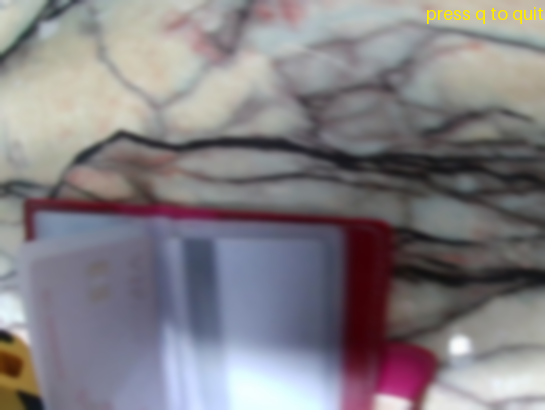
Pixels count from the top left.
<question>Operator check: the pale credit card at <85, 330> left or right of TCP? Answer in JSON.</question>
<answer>{"value": "left"}</answer>
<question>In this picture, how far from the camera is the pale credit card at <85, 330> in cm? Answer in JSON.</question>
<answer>{"value_cm": 10}</answer>
